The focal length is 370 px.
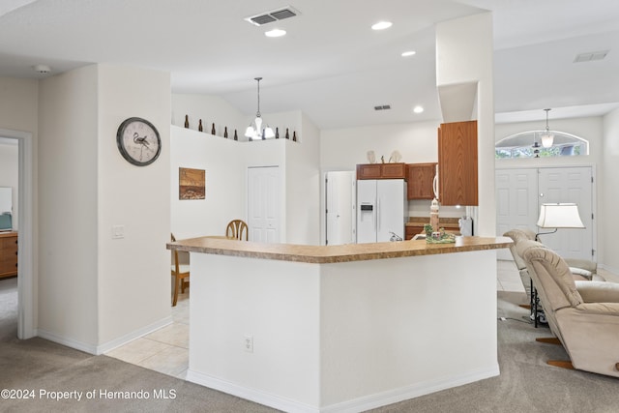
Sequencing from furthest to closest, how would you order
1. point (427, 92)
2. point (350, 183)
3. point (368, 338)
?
point (350, 183) > point (427, 92) > point (368, 338)

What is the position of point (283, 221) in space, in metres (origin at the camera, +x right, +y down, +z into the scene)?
(-0.44, 0.27, 6.37)

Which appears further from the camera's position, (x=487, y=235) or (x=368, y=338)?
(x=487, y=235)

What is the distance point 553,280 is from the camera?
271cm

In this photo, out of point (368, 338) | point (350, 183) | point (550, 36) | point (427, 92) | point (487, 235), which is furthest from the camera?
point (350, 183)

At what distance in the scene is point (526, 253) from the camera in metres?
2.75

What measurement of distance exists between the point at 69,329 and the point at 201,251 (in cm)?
199

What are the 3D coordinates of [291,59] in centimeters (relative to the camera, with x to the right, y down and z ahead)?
(-19, -156, 393)

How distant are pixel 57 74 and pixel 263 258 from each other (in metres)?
2.92

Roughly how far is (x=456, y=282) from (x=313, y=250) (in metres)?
1.07

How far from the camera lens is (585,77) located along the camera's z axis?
483cm

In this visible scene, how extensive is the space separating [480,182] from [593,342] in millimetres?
1385

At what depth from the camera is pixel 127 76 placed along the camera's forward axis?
3502mm

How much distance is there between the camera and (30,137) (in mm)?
3621

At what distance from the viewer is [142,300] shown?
3627mm

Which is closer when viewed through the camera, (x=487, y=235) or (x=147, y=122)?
(x=487, y=235)

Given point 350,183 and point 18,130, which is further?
point 350,183

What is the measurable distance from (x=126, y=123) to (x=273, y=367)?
2.57m

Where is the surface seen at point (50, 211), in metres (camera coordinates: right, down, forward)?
(-2.50, 0.05, 3.60)

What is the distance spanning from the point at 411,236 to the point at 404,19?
4.36 metres

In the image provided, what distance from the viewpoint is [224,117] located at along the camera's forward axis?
6.50 meters

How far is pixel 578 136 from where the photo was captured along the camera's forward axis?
270 inches

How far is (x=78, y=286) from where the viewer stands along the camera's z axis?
340 centimetres
